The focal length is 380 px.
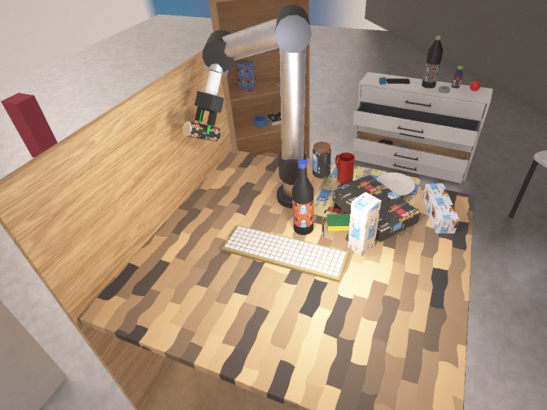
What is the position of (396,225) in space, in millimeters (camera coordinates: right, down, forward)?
(440, 74, 1356)

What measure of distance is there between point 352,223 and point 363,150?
1.630m

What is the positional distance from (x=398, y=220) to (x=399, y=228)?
0.106ft

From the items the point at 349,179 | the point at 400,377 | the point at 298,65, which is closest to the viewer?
the point at 400,377

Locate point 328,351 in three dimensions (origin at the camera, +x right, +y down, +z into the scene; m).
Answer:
(0.155, 0.409, 1.067)

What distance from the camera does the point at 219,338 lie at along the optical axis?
1.125 m

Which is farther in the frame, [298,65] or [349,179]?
[349,179]

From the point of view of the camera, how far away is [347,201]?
146.4cm

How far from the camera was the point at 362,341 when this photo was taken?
108.3 cm

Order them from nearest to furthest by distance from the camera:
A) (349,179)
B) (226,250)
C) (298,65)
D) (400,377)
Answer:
(400,377)
(298,65)
(226,250)
(349,179)

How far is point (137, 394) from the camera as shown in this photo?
5.279 ft

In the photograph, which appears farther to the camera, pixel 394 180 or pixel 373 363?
pixel 394 180

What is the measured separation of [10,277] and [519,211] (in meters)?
3.118

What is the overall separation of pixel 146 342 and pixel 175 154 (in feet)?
2.292

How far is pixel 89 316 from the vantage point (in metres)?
1.216

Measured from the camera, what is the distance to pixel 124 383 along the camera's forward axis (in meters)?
1.510

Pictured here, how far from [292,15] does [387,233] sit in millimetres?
774

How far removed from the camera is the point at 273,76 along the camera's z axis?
9.083 ft

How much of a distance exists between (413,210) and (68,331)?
175.7cm

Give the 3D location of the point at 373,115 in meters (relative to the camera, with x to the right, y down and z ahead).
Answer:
(0.669, -0.594, 2.535)

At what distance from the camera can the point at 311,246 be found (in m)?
1.352

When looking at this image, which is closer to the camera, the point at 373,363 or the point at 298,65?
the point at 373,363

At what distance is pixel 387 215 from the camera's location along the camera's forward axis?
1.391 metres
